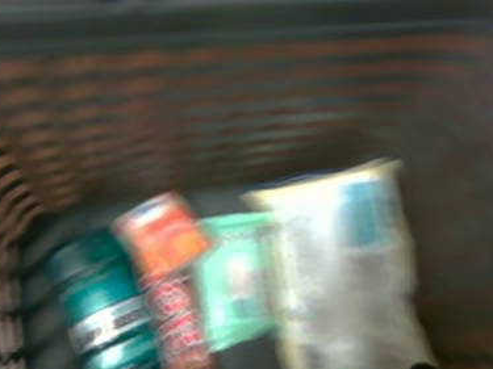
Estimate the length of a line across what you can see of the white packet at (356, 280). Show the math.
Real size ≈ 13.5 cm
Edge pixels: (276, 297), (414, 269)
Apparent size = √((414 − 276)² + (297 − 269)²) = 141 px
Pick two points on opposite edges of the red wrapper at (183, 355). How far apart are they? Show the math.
Real size ≈ 4.4 cm
Edge pixels: (163, 362), (208, 349)
Apparent size = √((208 − 163)² + (362 − 349)²) = 47 px
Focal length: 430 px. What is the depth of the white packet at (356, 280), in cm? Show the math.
Depth = focal length × real size ÷ apparent size = 430 × 13.5 ÷ 141 = 41.2 cm
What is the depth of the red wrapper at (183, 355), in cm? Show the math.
Depth = focal length × real size ÷ apparent size = 430 × 4.4 ÷ 47 = 40.3 cm
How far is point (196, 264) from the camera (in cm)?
41.4
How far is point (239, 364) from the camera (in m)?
0.405
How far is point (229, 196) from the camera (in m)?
0.426
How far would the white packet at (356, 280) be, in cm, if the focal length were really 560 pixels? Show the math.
Depth = focal length × real size ÷ apparent size = 560 × 13.5 ÷ 141 = 53.6 cm
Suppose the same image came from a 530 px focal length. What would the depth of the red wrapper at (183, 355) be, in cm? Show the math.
Depth = focal length × real size ÷ apparent size = 530 × 4.4 ÷ 47 = 49.6 cm
